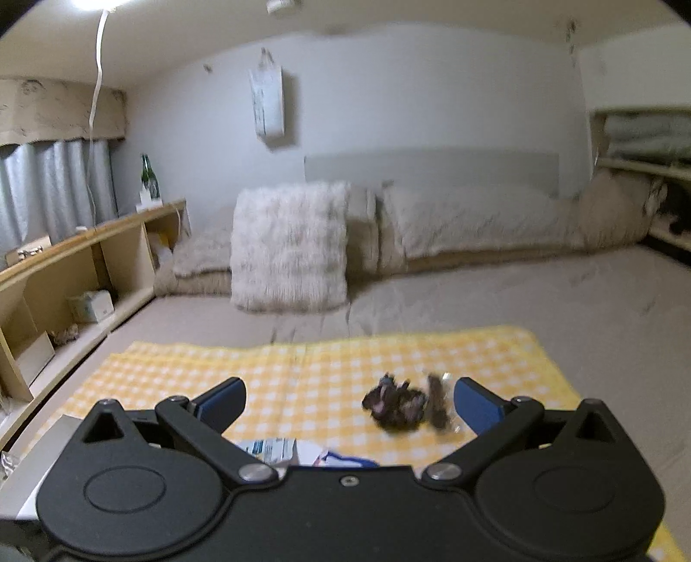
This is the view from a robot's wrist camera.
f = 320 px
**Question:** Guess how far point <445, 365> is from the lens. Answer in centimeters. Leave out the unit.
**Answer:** 56.8

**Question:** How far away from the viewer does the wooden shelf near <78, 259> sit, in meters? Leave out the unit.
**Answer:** 0.841

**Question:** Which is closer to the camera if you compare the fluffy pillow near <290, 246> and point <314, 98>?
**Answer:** fluffy pillow near <290, 246>

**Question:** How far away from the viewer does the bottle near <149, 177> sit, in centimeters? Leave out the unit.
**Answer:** 114.1

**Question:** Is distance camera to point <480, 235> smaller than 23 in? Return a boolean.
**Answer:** False

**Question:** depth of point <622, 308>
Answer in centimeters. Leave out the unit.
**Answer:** 62.1

